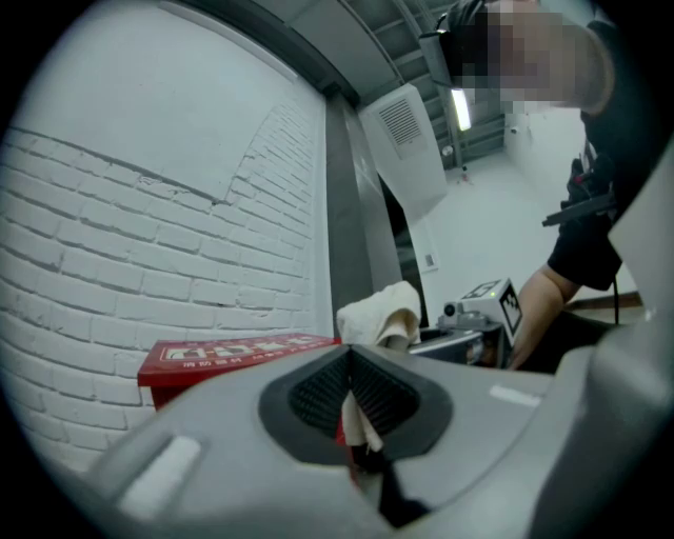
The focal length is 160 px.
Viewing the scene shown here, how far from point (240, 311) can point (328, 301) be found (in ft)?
1.102

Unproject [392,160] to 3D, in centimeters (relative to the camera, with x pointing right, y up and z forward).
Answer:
(75.9, 160.6, 205.9)

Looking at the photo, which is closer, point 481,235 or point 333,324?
point 333,324

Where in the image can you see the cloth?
(378, 313)

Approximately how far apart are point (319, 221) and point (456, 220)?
2.948 m

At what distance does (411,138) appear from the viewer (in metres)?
1.682

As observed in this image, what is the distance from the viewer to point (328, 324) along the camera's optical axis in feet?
1.987

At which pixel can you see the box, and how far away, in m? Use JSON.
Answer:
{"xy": [237, 348], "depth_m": 0.249}

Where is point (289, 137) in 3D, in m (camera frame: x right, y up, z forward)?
(-0.305, 0.751, 0.738)

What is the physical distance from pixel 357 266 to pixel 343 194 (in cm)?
39.6

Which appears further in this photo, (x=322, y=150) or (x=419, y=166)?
(x=419, y=166)

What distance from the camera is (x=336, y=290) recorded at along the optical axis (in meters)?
0.643

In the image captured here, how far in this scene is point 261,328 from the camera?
1.399 feet

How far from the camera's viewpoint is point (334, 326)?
607mm

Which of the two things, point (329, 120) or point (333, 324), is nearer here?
point (333, 324)

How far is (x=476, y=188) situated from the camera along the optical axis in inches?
92.54

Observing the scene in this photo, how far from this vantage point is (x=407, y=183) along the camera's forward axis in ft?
8.176

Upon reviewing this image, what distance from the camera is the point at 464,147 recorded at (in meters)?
2.139

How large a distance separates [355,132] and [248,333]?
150.7 centimetres
